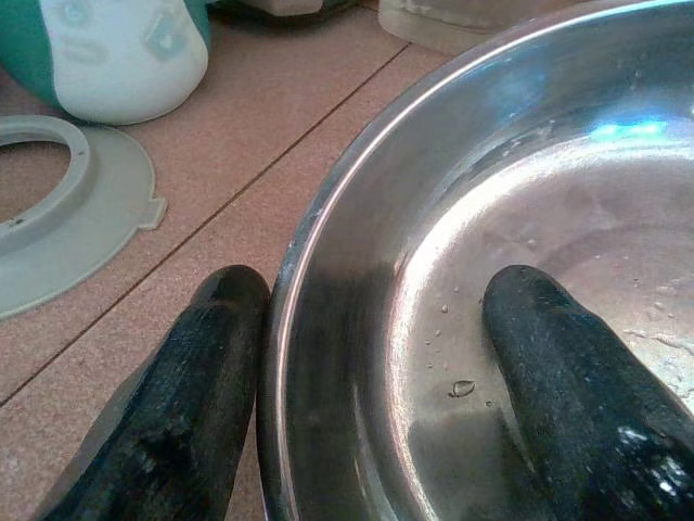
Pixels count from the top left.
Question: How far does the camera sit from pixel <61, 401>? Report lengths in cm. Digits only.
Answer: 11.0

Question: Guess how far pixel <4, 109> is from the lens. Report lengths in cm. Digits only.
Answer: 18.1

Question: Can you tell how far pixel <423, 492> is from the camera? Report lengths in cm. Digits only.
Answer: 9.2

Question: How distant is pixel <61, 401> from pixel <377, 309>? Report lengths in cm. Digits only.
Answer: 8.4

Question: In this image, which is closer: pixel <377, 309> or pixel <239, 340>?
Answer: pixel <239, 340>

